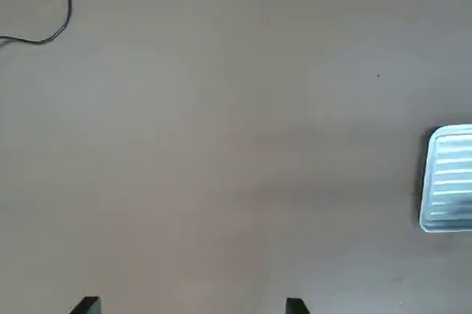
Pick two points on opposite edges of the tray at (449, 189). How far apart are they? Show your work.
Actual size ≈ 19.9 cm
Edge pixels: (444, 126), (444, 232)
Size in pixels = 232 − 126 = 106 px
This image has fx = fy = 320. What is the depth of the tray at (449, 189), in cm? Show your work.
Distance from the camera = focal length × actual size ÷ size in pixels = 320 × 19.9 ÷ 106 = 60.1 cm
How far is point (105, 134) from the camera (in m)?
0.566
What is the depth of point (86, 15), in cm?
51.3
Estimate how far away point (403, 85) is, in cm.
53.6
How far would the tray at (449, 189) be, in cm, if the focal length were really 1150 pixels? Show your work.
Distance from the camera = focal length × actual size ÷ size in pixels = 1150 × 19.9 ÷ 106 = 215.9 cm
